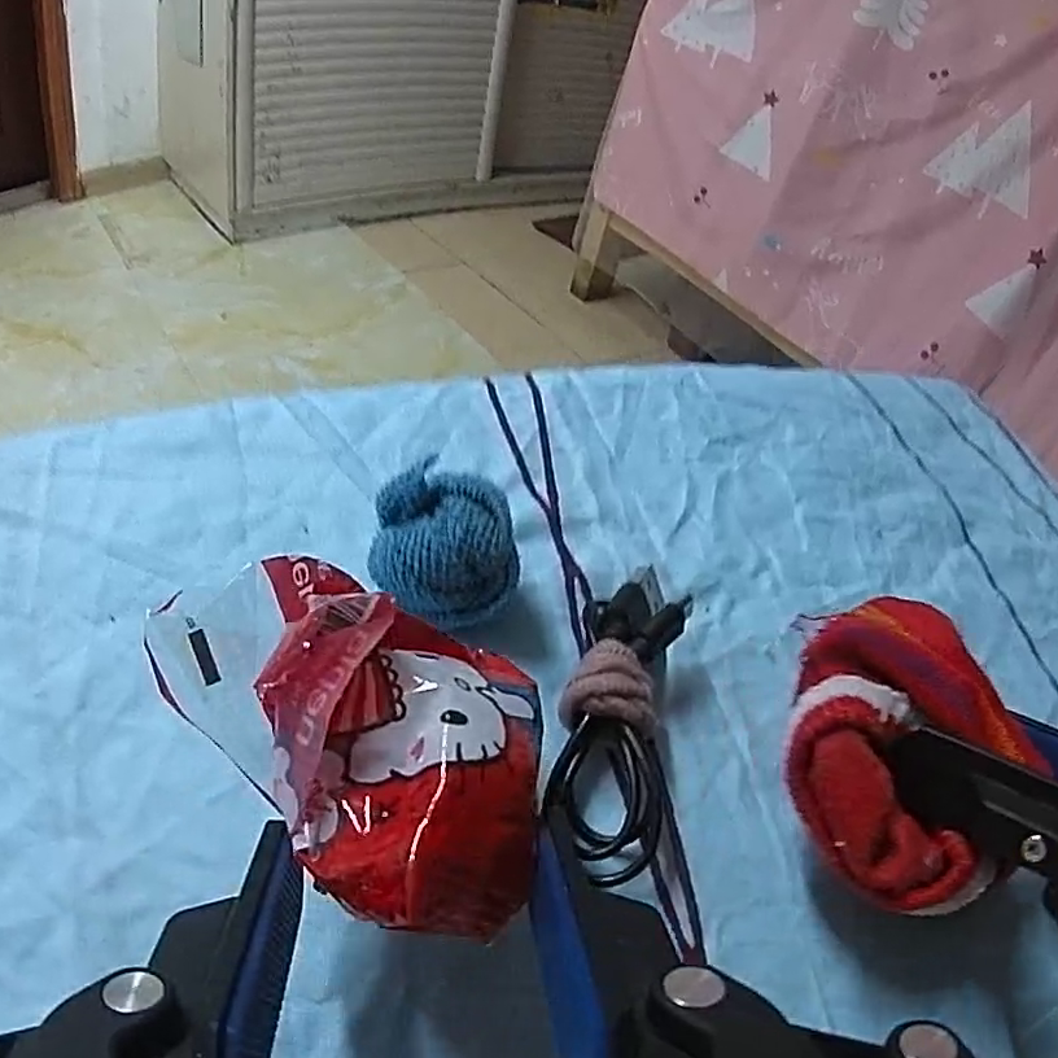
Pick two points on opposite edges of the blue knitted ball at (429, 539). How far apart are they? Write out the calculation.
Physical span ~ 3.5 cm
Opposite edges: (378, 519), (519, 576)
Span in pixels = sqrt((519 - 378)**2 + (576 - 519)**2) = 152 px
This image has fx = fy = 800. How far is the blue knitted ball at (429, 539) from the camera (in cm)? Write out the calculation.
Distance from the camera = focal length * physical span / span in pixels = 800 * 3.5 / 152 = 18.4 cm
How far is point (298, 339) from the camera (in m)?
1.55
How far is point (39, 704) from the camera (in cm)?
16.4
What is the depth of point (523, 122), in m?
1.94
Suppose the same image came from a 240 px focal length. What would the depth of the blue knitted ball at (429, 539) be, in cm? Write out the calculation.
Distance from the camera = focal length * physical span / span in pixels = 240 * 3.5 / 152 = 5.5 cm
